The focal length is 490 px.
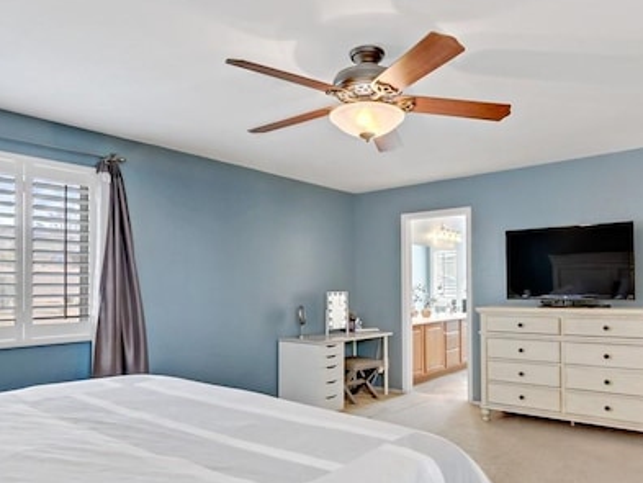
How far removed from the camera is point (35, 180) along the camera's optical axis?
360cm

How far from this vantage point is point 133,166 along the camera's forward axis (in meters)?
4.10

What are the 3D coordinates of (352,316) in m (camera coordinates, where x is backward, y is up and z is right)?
(-5.57, -0.88, 0.38)

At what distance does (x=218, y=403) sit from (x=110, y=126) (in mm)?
2488

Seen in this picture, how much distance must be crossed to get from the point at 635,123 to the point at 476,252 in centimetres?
196

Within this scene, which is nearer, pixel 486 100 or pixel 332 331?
pixel 486 100

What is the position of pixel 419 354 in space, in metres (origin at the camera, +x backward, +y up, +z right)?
(-5.92, -1.43, 1.25)

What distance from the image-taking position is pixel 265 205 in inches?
197

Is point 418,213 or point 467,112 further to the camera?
point 418,213

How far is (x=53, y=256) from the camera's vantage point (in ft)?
11.8

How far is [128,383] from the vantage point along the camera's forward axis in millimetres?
2579

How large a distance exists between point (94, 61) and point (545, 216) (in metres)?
3.70

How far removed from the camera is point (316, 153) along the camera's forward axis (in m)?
4.28

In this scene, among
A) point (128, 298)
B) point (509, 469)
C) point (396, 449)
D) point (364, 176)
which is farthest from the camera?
point (364, 176)

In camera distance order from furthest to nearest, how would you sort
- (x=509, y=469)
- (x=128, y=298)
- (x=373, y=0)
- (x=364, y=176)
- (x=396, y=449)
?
1. (x=364, y=176)
2. (x=128, y=298)
3. (x=509, y=469)
4. (x=373, y=0)
5. (x=396, y=449)

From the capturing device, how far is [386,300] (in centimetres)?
560

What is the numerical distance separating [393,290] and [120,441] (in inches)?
164

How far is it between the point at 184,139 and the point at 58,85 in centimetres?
106

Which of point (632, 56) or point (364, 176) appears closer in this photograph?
point (632, 56)

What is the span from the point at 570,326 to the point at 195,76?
3247 millimetres

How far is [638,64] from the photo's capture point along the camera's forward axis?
242 centimetres

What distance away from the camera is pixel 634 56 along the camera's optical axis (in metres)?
2.34

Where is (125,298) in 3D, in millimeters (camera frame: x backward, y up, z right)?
(-3763, -435, -1402)
